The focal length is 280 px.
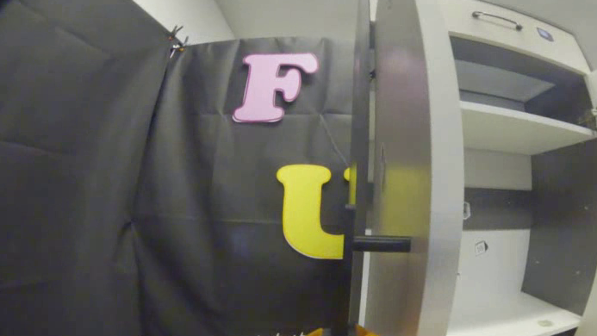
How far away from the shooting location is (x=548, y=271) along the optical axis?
408 mm

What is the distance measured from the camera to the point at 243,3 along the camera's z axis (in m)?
2.052

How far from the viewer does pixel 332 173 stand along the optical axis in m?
0.860

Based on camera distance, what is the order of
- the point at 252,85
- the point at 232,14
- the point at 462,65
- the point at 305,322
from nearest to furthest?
1. the point at 462,65
2. the point at 305,322
3. the point at 252,85
4. the point at 232,14

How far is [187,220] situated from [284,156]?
0.412m

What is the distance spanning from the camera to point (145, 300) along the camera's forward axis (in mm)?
809

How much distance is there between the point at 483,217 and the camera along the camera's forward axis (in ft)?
1.824

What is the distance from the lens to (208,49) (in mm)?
1050

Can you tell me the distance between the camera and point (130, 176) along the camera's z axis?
0.858 meters

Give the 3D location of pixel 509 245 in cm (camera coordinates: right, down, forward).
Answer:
(54.2, 21.6, 53.2)

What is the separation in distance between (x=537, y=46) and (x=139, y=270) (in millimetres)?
1349

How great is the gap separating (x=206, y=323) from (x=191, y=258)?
282mm

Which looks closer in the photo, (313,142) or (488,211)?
(488,211)

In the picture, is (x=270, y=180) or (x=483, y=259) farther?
(x=270, y=180)

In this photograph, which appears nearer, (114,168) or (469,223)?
(469,223)

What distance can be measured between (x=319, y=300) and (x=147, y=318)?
2.229 feet

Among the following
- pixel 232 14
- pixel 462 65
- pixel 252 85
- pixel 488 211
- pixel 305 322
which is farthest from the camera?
pixel 232 14

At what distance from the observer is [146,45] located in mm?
878

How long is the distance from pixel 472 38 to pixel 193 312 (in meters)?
1.164

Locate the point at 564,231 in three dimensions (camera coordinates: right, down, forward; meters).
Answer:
(0.594, 0.145, 0.385)

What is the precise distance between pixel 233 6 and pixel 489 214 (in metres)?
2.640

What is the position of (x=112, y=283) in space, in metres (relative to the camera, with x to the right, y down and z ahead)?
(-0.642, 0.401, 0.689)

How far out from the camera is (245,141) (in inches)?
36.09
